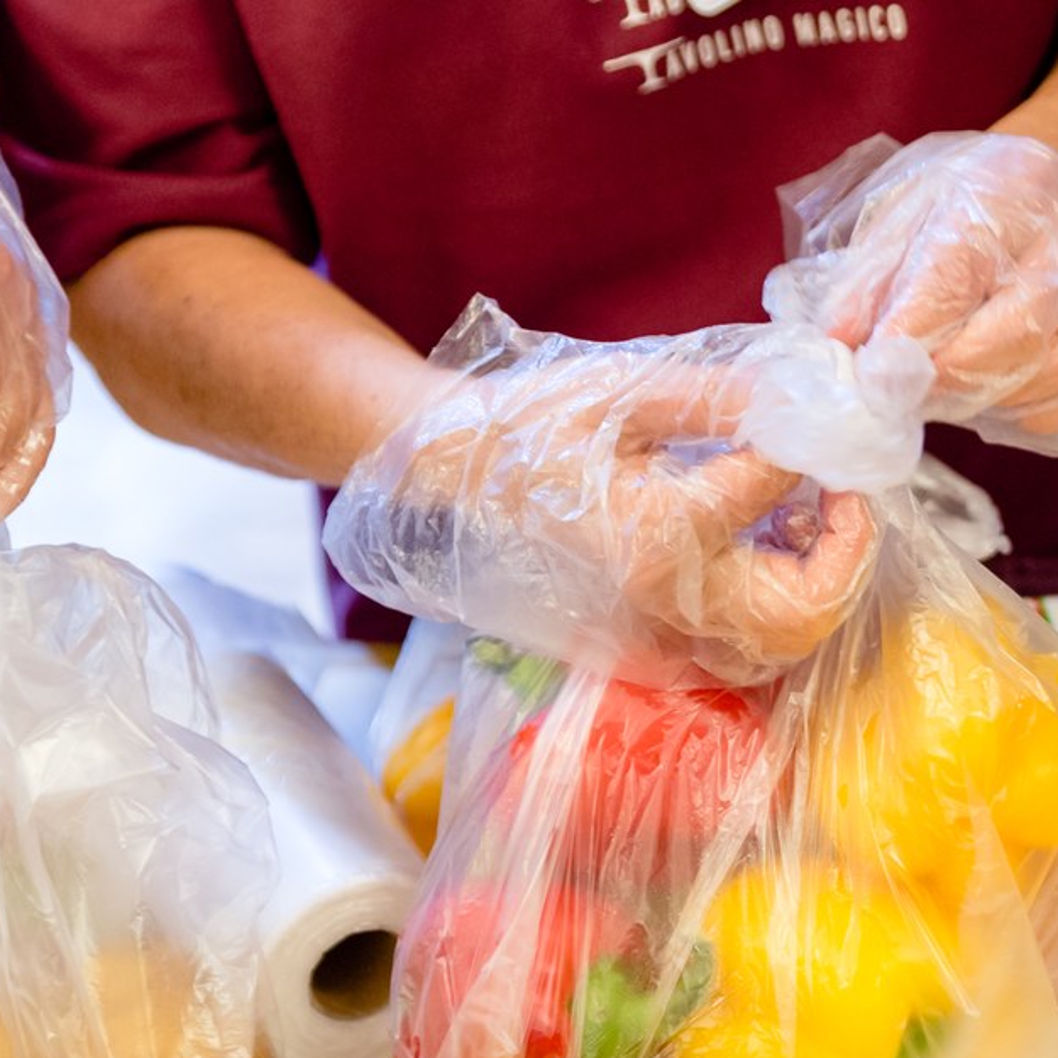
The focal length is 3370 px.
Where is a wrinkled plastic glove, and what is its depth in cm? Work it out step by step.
Pixel: (606, 508)
Endpoints: (358, 468), (874, 549)
Span in pixels = √((874 - 358)² + (549 - 468)²) = 522 px
Actual span ≈ 16.2 cm
Depth = focal length × actual span / span in pixels = 3370 × 16.2 / 522 = 104.6 cm
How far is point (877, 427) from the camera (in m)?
0.996
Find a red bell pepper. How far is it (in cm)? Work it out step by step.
Pixel: (532, 999)
Endpoints: (400, 945), (652, 1048)
Span in pixels = √((652 - 400)² + (1048 - 945)²) = 272 px
Actual span ≈ 8.4 cm
Depth = focal length × actual span / span in pixels = 3370 × 8.4 / 272 = 104.1 cm
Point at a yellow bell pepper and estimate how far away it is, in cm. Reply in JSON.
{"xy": [816, 1019], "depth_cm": 102.0}
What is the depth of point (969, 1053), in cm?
103.6
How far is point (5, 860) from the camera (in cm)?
102.0
